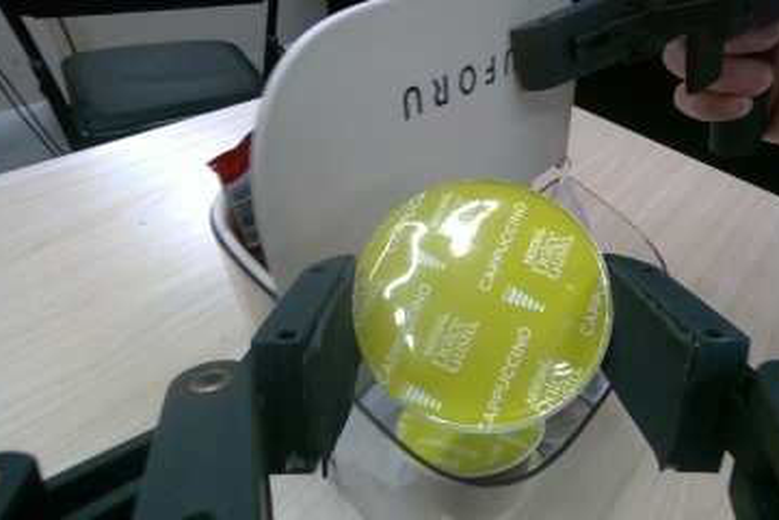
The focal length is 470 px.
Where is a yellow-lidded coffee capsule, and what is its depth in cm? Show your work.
Location: (481, 297)
Endpoints: (353, 305), (609, 305)
Span in the image = 609 - 353 = 256 px
Real span ≈ 4.7 cm
Distance = focal length × real span / span in the image = 470 × 4.7 / 256 = 8.6 cm
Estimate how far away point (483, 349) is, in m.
0.082
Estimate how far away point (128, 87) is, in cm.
100.7
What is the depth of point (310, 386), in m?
0.067
